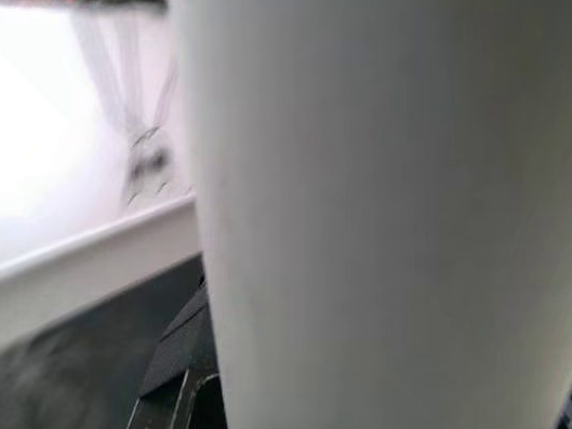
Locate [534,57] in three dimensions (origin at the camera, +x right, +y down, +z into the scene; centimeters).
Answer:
(2.2, -1.4, 3.8)

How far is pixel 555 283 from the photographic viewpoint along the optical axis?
0.161ft

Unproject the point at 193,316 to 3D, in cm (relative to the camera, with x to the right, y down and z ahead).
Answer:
(-1.6, 1.8, 7.8)

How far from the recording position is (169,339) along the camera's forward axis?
0.076 metres

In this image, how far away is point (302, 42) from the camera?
0.042 meters

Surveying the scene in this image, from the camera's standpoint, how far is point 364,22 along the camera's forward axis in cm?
3.9

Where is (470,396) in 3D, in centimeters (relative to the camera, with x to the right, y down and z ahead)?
(2.4, 2.3, 5.6)

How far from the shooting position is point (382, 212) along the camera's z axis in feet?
0.147

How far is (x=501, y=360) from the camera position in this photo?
5.4 cm

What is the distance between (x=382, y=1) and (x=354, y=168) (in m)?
0.016

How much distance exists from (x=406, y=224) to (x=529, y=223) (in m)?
0.013

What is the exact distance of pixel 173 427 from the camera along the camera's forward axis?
63mm

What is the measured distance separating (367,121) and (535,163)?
1.7 cm

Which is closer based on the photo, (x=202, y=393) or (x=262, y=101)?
(x=262, y=101)

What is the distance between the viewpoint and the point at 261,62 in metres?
0.044

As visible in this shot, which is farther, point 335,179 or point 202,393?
point 202,393

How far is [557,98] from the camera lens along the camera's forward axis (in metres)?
0.040
